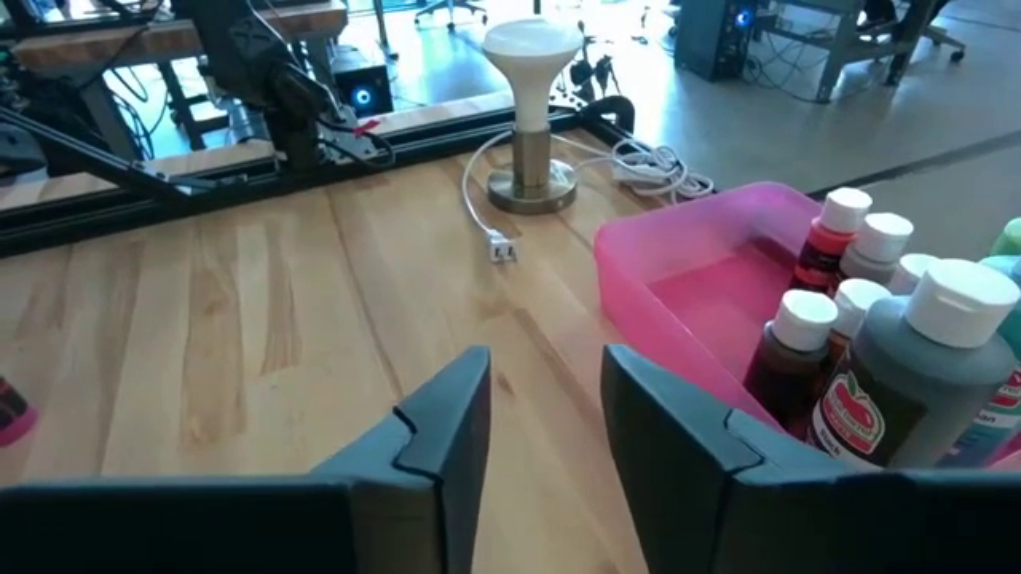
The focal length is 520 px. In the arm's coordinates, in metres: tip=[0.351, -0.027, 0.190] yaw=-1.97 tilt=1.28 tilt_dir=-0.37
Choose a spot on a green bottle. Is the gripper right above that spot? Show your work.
Green bottle: at (1009, 241)
Spot straight below the gripper: below the picture
Gap right in the picture ≈ 0.230 m
Gap up in the picture ≈ 0.141 m
Picture right, in the arm's axes = (cos(yaw), sin(yaw)) = (cos(-1.97), sin(-1.97)) = (-0.389, -0.921)
Picture up, in the arm's axes = (-sin(yaw), cos(yaw)) = (0.921, -0.389)
Move = gap right * picture right + gap up * picture up = 0.230 * (-0.389, -0.921) + 0.141 * (0.921, -0.389) = (0.040, -0.267) m
Target = tip + move = (0.351, -0.027) + (0.040, -0.267) = (0.391, -0.294) m
Length of the move = sqrt(0.040^2 + (-0.267)^2) = 0.270 m
Lined up (within 0.02 m)? 0.270 >= 0.02, so no
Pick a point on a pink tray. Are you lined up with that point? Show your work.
Pink tray: at (696, 257)
Spot straight below the gripper: below the picture
Gap right in the picture ≈ 0.134 m
Gap up in the picture ≈ 0.294 m
Picture right, in the arm's axes = (cos(yaw), sin(yaw)) = (cos(-1.97), sin(-1.97)) = (-0.389, -0.921)
Picture up, in the arm's axes = (-sin(yaw), cos(yaw)) = (0.921, -0.389)
Move = gap right * picture right + gap up * picture up = 0.134 * (-0.389, -0.921) + 0.294 * (0.921, -0.389) = (0.219, -0.238) m
Target = tip + move = (0.351, -0.027) + (0.219, -0.238) = (0.570, -0.265) m
Length of the move = sqrt(0.219^2 + (-0.238)^2) = 0.323 m
Lined up (within 0.02 m)? 0.323 >= 0.02, so no
